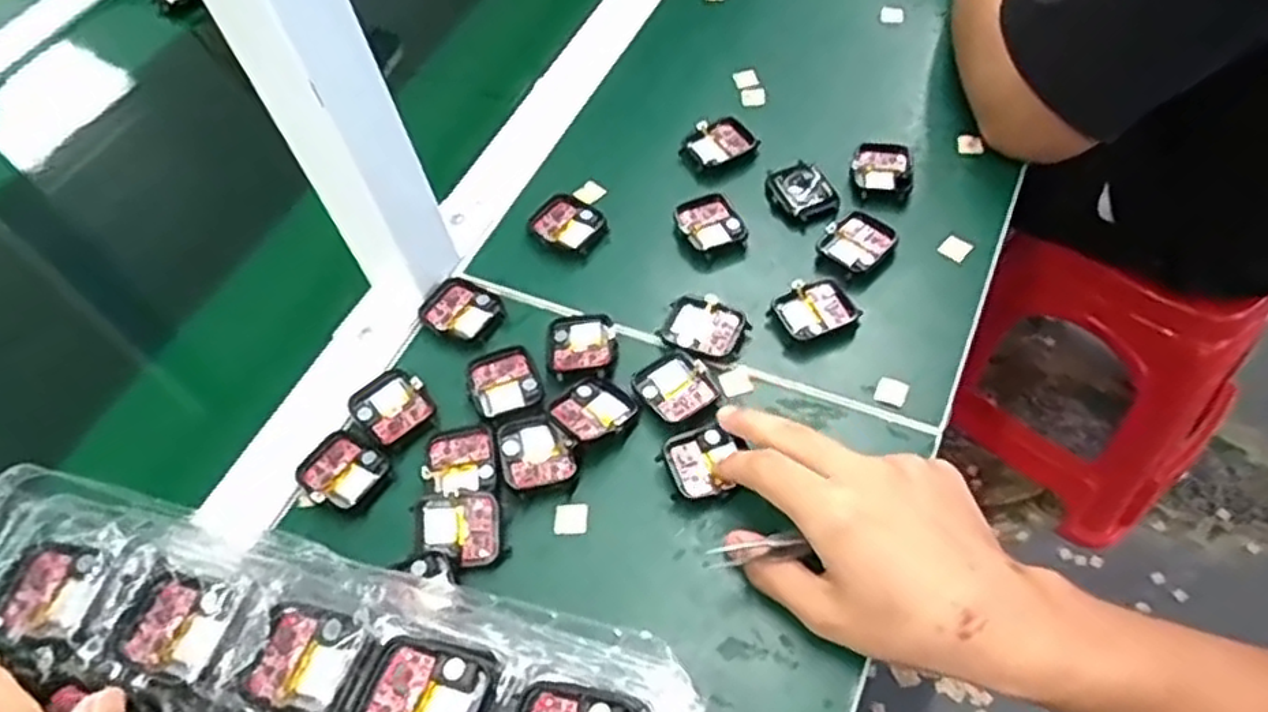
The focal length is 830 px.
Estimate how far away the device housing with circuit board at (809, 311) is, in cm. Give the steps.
Edge pixels: (784, 334), (844, 291)
True span ~ 4.3 cm
Span in the image = sqrt((844 - 784)**2 + (334 - 291)**2) = 74 px
Distance from the camera = focal length * true span / span in the image = 830 * 4.3 / 74 = 48.2 cm
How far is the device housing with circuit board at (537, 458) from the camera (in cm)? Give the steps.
Edge pixels: (498, 455), (576, 455)
True span ~ 4.1 cm
Span in the image = 576 - 498 = 78 px
Distance from the camera = focal length * true span / span in the image = 830 * 4.1 / 78 = 43.6 cm
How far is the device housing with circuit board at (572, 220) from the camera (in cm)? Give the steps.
Edge pixels: (544, 204), (594, 247)
True span ~ 4.1 cm
Span in the image = sqrt((594 - 544)**2 + (247 - 204)**2) = 66 px
Distance from the camera = focal length * true span / span in the image = 830 * 4.1 / 66 = 51.6 cm
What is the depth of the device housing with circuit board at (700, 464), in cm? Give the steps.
Edge pixels: (667, 473), (744, 443)
True span ~ 4.2 cm
Span in the image = sqrt((744 - 667)**2 + (473 - 443)**2) = 83 px
Distance from the camera = focal length * true span / span in the image = 830 * 4.2 / 83 = 42.0 cm
